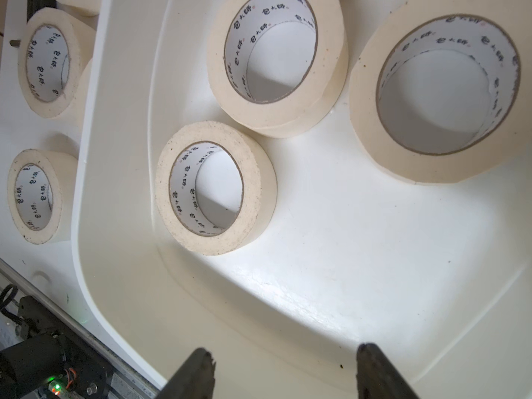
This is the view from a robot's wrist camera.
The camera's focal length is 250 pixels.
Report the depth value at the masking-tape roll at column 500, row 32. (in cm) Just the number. 15.4
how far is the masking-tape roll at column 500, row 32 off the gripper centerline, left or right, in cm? right 13.0
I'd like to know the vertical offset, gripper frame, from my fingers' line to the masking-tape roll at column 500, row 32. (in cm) up 11.6
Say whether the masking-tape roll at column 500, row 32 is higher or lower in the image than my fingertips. higher
